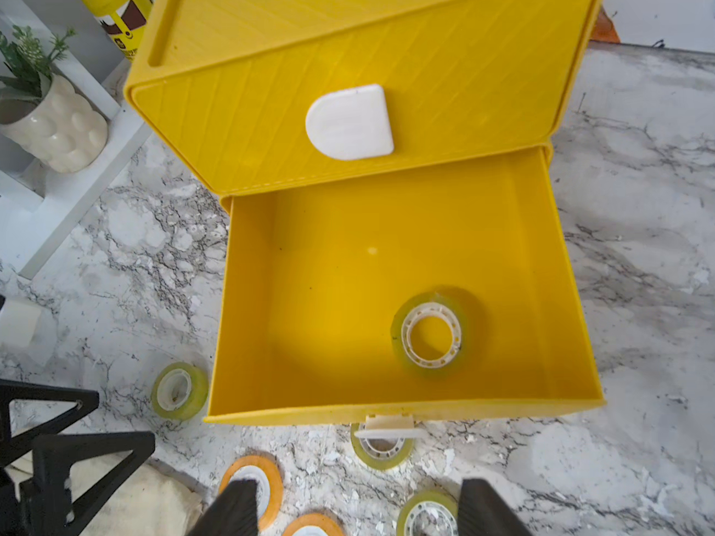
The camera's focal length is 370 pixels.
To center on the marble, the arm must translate right.
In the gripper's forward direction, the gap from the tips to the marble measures 94 mm.
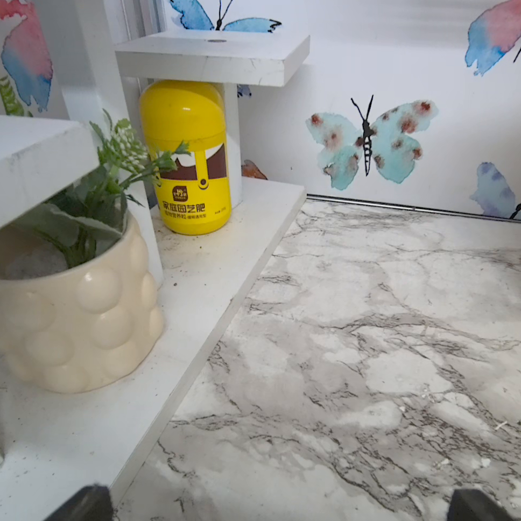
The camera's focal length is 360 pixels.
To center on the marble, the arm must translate right.
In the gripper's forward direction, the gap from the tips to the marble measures 137 mm.
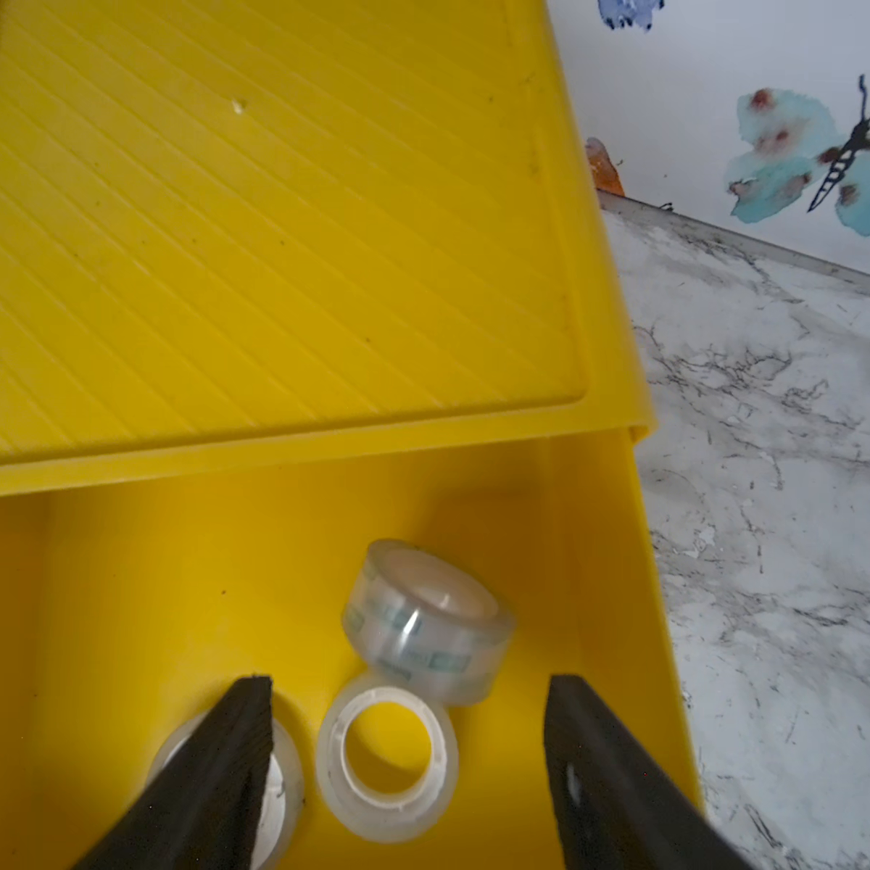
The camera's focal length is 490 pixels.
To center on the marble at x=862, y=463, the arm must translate right.
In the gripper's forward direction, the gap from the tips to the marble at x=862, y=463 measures 218 mm.
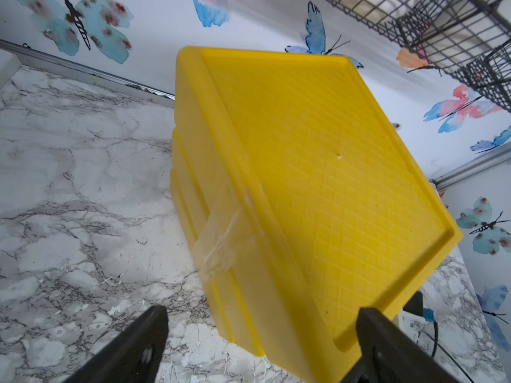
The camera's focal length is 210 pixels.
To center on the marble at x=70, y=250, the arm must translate left.
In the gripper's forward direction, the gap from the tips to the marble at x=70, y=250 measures 139 mm.
